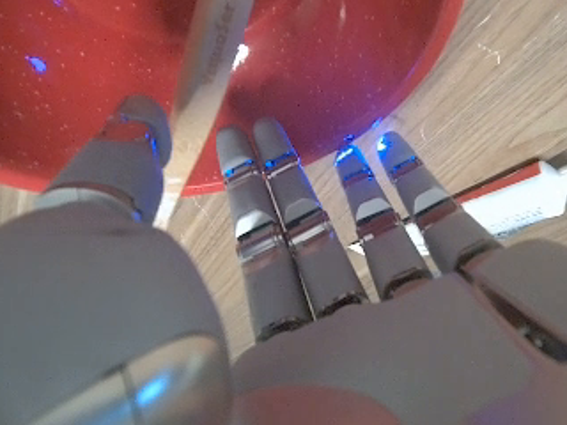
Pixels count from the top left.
Which one is more in the foreground, the spot at (479, 18) or the spot at (443, 139)? Format: JSON

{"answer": "spot at (479, 18)"}

Estimate how far from the lens the spot at (566, 75) is. I need it in cm. Format: JSON

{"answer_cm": 20.3}

Depth reading at the spot at (325, 169)? I need it in cm. Format: JSON

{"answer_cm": 26.8}

Can you measure the spot at (309, 146) to the spot at (325, 169)? I need it in cm. Format: JSON

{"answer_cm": 10.1}

From where the camera sits, does the spot at (495, 172) lie nearer than the spot at (309, 146)? Format: JSON

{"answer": false}

Q: distance between the spot at (566, 75) and the spot at (330, 181)? I need it in cm. Format: JSON

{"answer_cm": 15.3}

Would you say the spot at (330, 181) sits under 20 cm away from the camera? Format: JSON

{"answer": false}

Report the point-to-point distance between the spot at (479, 18) and the spot at (495, 172). I need it in cm. Format: JSON

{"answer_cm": 12.6}

